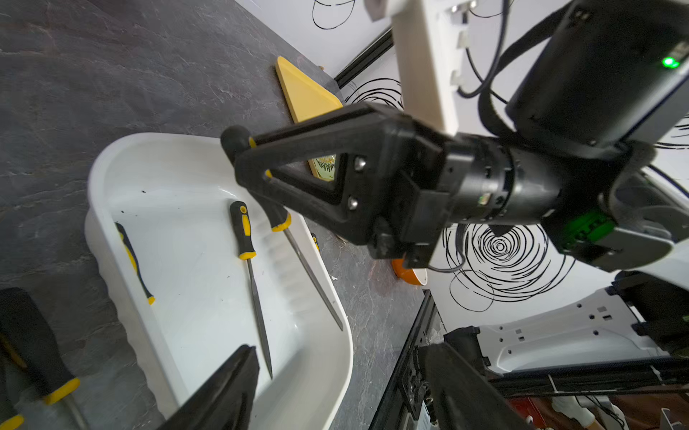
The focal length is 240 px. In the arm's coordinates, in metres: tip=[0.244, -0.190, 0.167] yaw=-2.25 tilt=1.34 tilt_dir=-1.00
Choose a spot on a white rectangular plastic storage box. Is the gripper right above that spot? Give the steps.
White rectangular plastic storage box: pixel (163, 187)
Spot straight below the gripper: (161, 390)
Offset right in the picture: about -0.064 m
Offset up in the picture: about 0.135 m
Picture right, in the arm's axes = (cos(yaw), sin(yaw)) = (cos(-2.25), sin(-2.25)) = (-0.628, -0.778)
Picture up, in the arm's axes = (-sin(yaw), cos(yaw)) = (0.778, -0.628)
Move = offset right * picture right + offset up * picture up = -0.064 * (-0.628, -0.778) + 0.135 * (0.778, -0.628) = (0.145, -0.035) m
Target = tip + move = (0.244, -0.190) + (0.145, -0.035) = (0.389, -0.225) m
Length of the move = sqrt(0.145^2 + (-0.035)^2) = 0.149 m
Lined up (within 0.02 m)? 0.149 >= 0.02, so no
